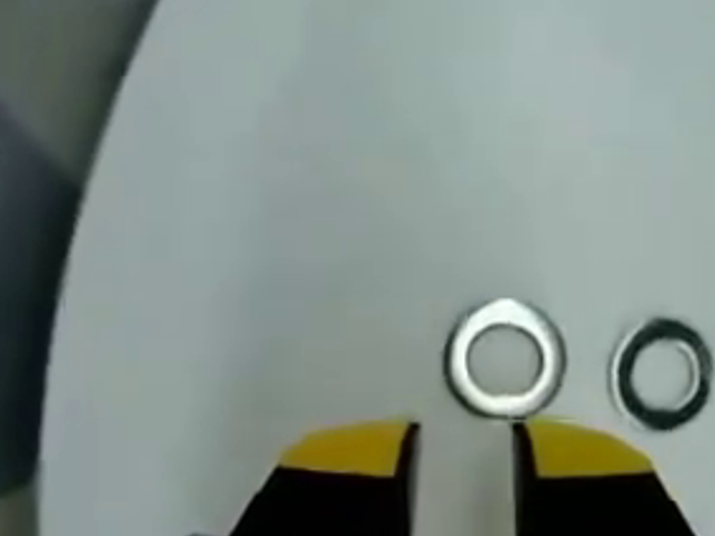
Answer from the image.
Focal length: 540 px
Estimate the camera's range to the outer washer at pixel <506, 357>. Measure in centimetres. 15.1 centimetres from the camera.
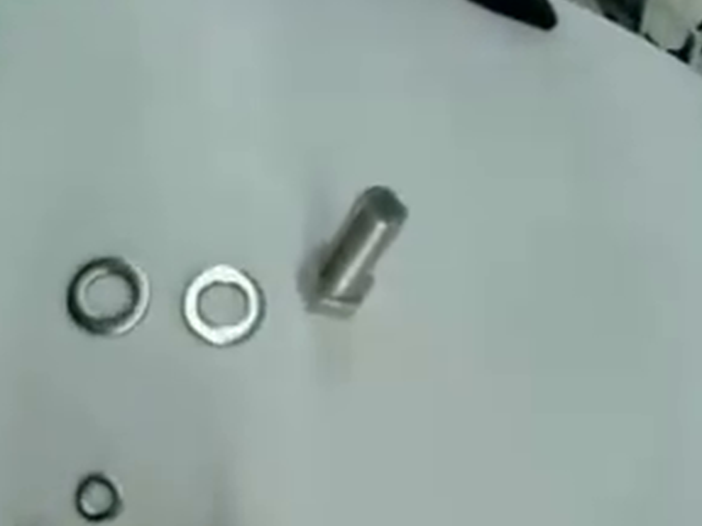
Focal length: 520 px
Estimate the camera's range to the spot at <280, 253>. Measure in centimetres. 23.7 centimetres from the camera.
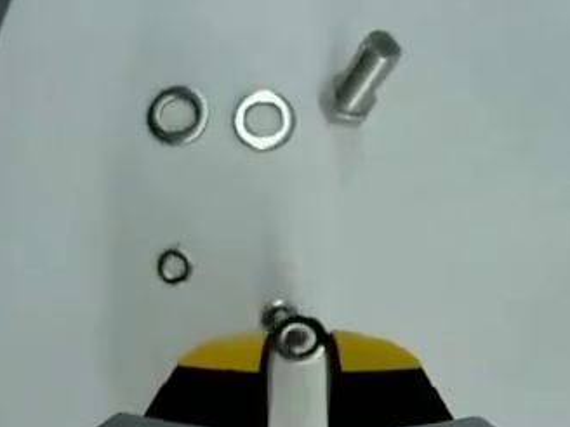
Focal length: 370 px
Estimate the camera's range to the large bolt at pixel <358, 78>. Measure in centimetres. 17.2 centimetres from the camera.
